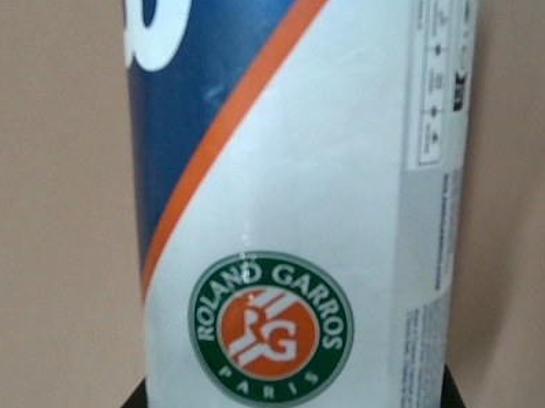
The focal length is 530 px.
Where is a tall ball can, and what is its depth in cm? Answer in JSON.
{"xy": [301, 3], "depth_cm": 7.7}
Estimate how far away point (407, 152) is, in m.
0.087
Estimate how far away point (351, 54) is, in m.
0.080
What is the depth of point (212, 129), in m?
0.083
